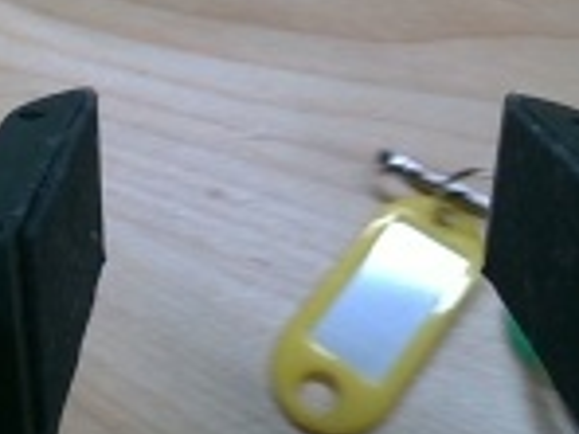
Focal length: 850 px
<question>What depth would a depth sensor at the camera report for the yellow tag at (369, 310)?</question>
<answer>~15.2 cm.</answer>
